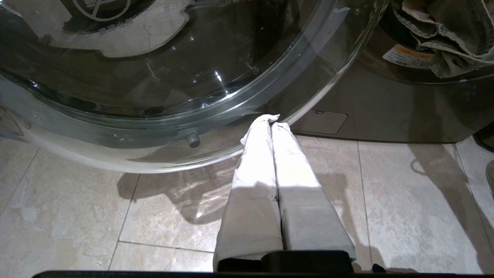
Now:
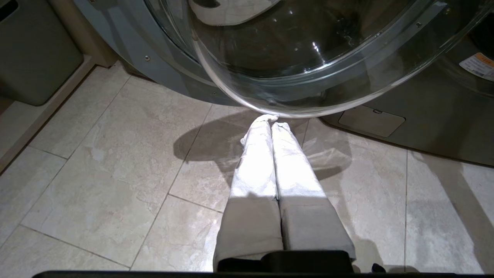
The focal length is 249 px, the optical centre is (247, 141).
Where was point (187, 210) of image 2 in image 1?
[142, 254]
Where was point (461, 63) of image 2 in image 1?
[384, 56]
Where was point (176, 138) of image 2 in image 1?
[120, 176]
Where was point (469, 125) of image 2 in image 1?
[406, 111]
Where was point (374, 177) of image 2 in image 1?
[330, 176]
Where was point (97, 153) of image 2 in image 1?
[28, 212]
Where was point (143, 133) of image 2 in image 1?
[81, 178]
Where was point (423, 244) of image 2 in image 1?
[386, 234]
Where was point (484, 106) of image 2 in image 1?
[413, 92]
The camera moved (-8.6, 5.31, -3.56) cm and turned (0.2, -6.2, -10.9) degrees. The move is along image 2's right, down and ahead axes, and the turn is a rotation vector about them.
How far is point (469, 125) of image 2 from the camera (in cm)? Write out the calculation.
Match in image 1: (406, 111)
Lens distortion: small
Without the rotation = (406, 111) rotated by (-0.2, 6.2, 10.9) degrees = (450, 145)
Shift in y = 145 − 125 = 20 px
Pixels from centre = 145 − 141 = 4 px
Depth = (focal length × move down − pixels from centre × move ahead) / shift = (249 × 5.31 − 4 × (-3.56)) / 20 = (1322.19 − (-14.24)) / 20 = 1336.43 / 20 = 66.8 cm
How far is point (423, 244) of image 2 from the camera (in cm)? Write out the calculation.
Match in image 1: (386, 234)
Lens distortion: small
Without the rotation = (386, 234) rotated by (-0.2, 6.2, 10.9) degrees = (402, 270)
Shift in y = 270 − 244 = 26 px
Pixels from centre = 270 − 141 = 129 px
Depth = (focal length × move down − pixels from centre × move ahead) / shift = (249 × 5.31 − 129 × (-3.56)) / 26 = (1322.19 − (-459.24)) / 26 = 1781.43 / 26 = 68.5 cm
